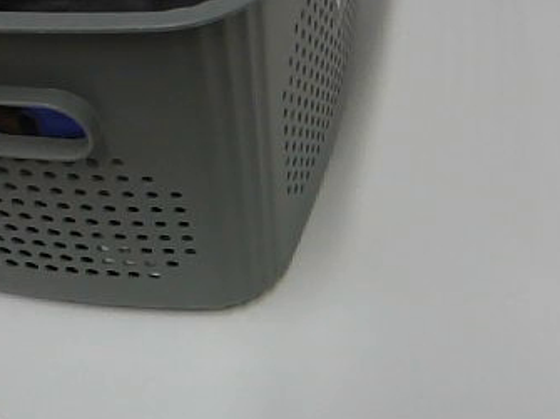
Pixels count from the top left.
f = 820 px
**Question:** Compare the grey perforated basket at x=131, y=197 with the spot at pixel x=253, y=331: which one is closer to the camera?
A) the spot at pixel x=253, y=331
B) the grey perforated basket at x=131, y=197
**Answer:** B) the grey perforated basket at x=131, y=197

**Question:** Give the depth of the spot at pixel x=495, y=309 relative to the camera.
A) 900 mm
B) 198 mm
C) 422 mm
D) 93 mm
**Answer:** C) 422 mm

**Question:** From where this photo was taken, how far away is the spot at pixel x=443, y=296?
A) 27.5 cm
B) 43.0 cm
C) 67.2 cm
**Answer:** B) 43.0 cm

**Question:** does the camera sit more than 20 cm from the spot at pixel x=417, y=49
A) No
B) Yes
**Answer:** B) Yes

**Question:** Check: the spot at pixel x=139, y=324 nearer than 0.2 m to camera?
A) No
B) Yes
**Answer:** A) No

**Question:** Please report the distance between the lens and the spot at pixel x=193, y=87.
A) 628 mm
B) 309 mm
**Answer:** B) 309 mm

